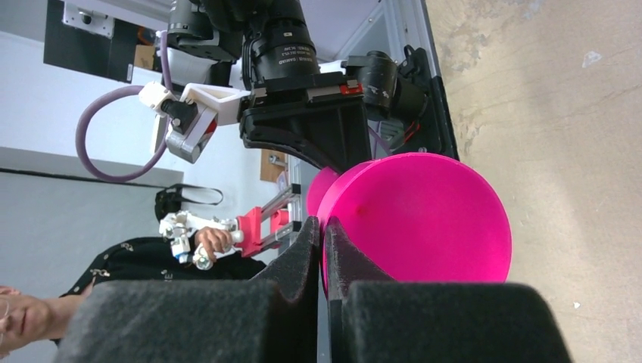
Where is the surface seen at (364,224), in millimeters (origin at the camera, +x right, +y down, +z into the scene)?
(17, 17, 150)

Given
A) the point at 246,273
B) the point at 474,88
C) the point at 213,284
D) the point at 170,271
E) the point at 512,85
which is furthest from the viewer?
the point at 246,273

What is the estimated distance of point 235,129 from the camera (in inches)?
116.84

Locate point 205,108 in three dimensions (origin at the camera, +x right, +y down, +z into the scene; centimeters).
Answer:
(-9.3, -6.0, 25.0)

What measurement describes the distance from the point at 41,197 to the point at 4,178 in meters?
0.250

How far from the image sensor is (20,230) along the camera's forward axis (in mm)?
2260

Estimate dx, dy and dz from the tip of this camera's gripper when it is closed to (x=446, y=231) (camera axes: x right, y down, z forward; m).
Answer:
(0.056, 0.005, 0.000)

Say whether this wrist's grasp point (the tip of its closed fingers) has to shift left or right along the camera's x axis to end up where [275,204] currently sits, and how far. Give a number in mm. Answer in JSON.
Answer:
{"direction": "left", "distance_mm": 158}

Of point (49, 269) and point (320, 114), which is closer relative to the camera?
point (320, 114)

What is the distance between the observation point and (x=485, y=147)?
1.432 ft

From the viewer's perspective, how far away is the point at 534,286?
360 millimetres

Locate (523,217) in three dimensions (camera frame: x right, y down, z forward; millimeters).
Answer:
(229, 36, 380)

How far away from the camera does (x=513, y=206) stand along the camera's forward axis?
392mm

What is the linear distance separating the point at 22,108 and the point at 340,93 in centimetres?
299.2

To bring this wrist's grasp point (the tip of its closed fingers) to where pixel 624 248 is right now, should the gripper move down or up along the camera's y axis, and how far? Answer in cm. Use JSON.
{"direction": "down", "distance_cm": 4.1}

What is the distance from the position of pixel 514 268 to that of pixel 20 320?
995 millimetres

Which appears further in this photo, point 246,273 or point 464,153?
point 246,273

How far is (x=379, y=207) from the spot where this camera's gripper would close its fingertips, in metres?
0.026

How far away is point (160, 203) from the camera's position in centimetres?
245.7

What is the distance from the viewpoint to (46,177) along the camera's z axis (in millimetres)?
2408

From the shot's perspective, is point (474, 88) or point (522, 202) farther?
point (474, 88)

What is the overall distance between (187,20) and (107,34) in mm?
923

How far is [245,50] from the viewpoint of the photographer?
0.964 feet

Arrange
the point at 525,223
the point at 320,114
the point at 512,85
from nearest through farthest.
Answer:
1. the point at 320,114
2. the point at 525,223
3. the point at 512,85

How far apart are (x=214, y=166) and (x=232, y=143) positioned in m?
0.284

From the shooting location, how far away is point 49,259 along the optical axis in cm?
229.0

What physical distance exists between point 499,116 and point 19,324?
1.041 metres
